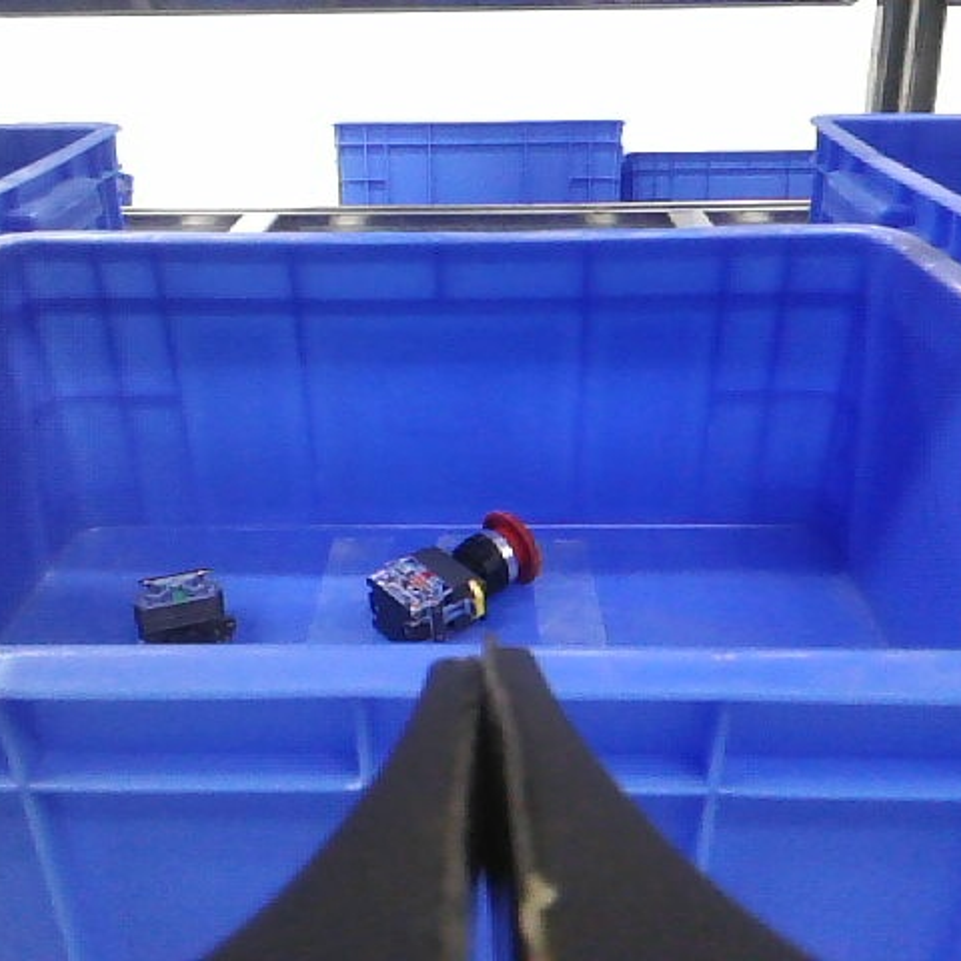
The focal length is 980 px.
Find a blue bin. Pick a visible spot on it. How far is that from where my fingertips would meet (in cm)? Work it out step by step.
Where the fingertips would meet: at (489, 728), depth ~ 11.7 cm
Blue bin: at (543, 161), depth ~ 149.9 cm
Ahead = object depth - fingertip depth = 149.9 - 11.7 = 138.2 cm
Right of the fingertips ~ 11.7 cm
Down from the fingertips ~ -48.1 cm
Straight-line distance = sqrt(ahead**2 + right**2 + down**2) = sqrt(138.2**2 + 11.7**2 + (-48.1)**2) = 146.8 cm
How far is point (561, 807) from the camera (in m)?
0.080
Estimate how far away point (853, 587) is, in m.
0.478
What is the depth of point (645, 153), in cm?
183.9
